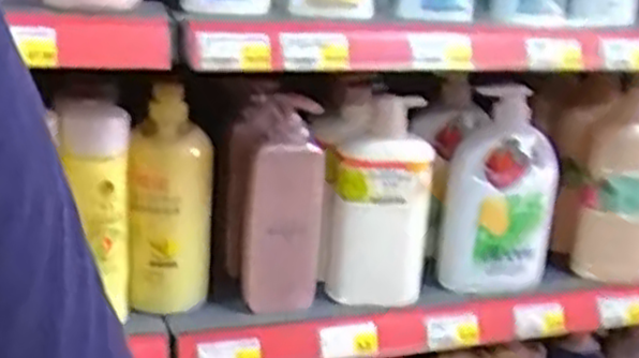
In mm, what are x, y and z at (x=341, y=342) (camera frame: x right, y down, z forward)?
(23, 168, 854)

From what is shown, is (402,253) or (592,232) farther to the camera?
(592,232)

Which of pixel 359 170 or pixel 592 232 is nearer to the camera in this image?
pixel 359 170

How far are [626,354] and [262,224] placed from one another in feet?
1.852

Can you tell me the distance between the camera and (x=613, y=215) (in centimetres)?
102.7

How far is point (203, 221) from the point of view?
83.5 cm

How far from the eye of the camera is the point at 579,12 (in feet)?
3.074

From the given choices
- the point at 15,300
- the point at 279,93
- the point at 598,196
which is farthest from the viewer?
the point at 598,196

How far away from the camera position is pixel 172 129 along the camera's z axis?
32.17 inches

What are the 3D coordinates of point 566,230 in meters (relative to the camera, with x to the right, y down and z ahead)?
(0.326, 0.069, 1.090)

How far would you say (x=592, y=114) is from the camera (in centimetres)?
105.7

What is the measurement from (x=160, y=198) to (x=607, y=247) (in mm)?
591

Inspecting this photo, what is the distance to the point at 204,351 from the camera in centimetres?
81.8

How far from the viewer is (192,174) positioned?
0.824 metres

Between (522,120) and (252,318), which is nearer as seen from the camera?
(252,318)

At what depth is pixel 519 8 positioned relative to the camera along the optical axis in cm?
88.4

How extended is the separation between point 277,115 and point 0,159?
25.21 inches

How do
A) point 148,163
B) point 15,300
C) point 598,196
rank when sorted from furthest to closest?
point 598,196, point 148,163, point 15,300

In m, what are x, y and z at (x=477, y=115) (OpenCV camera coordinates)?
(0.195, -0.079, 1.022)

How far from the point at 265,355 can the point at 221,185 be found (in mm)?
190

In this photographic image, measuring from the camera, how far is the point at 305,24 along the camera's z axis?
0.781 metres

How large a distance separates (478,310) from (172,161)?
37.9 cm

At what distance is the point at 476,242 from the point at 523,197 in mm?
82
